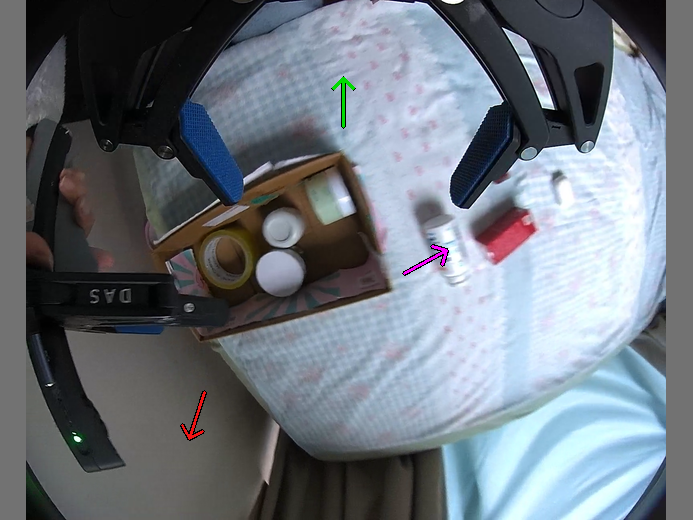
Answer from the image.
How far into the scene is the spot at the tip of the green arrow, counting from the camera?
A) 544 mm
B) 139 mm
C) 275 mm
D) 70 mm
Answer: C) 275 mm
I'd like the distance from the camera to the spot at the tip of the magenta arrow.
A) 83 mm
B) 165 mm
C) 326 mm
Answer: C) 326 mm
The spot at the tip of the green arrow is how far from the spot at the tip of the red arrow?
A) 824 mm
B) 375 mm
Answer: A) 824 mm
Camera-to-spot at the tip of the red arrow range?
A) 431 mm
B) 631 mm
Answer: A) 431 mm
